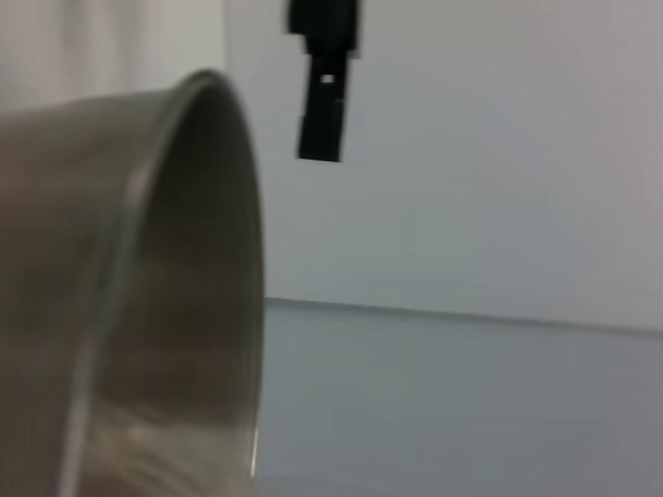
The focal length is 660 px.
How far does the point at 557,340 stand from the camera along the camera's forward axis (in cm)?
81.9

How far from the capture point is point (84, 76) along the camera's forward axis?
1.025ft

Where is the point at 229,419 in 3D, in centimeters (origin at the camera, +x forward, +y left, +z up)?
(25.8, 4.0, -6.7)

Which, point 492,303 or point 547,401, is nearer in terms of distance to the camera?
point 547,401

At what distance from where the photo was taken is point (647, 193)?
76.6 cm

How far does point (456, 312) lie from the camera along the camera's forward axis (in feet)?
2.804

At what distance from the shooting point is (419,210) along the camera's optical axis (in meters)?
0.793

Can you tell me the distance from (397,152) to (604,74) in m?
0.234

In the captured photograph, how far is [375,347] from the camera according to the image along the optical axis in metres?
0.794

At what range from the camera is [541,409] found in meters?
0.708

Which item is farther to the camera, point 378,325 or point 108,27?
point 378,325

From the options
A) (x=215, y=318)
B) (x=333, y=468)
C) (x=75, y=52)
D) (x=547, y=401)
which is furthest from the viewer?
(x=547, y=401)

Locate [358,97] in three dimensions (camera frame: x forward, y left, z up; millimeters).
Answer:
(735, -30, 168)

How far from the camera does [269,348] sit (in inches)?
30.94

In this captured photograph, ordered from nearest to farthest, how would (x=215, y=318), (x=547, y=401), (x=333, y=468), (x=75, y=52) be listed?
(x=215, y=318) < (x=75, y=52) < (x=333, y=468) < (x=547, y=401)

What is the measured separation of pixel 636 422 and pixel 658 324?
0.631 ft

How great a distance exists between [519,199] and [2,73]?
639 mm

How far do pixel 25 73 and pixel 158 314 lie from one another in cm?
10.6

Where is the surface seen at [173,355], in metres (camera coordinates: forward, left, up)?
(0.243, 0.058, -0.039)

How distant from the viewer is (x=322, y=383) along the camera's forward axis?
2.397 feet

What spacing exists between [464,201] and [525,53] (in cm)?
17.8

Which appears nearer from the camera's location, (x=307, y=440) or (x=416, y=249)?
(x=307, y=440)

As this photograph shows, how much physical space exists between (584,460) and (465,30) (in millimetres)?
452
